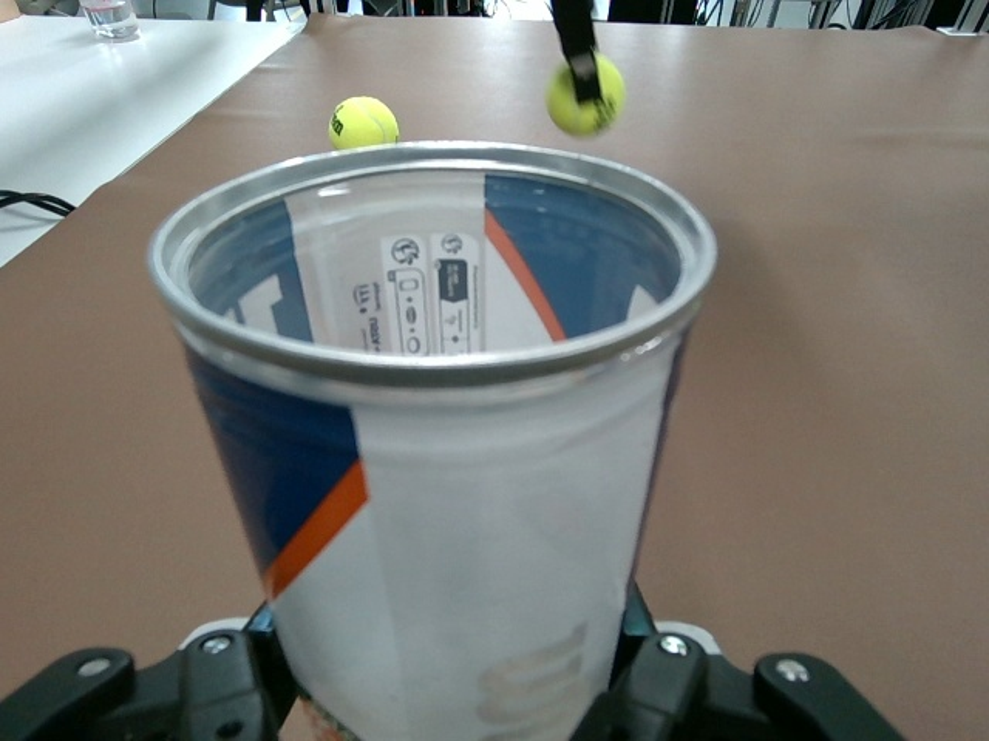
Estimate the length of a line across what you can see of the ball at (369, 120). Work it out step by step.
Actual size ≈ 5.9 cm
Endpoints: (330, 125), (394, 117)
Size in the image = √((394 − 330)² + (125 − 117)²) = 64 px
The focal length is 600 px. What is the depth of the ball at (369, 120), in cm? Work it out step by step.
Distance from the camera = focal length × actual size ÷ size in the image = 600 × 5.9 ÷ 64 = 55.3 cm
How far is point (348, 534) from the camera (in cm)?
8.8
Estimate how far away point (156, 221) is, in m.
0.523
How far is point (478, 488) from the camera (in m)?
0.084
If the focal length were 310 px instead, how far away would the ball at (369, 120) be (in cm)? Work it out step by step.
Distance from the camera = focal length × actual size ÷ size in the image = 310 × 5.9 ÷ 64 = 28.6 cm
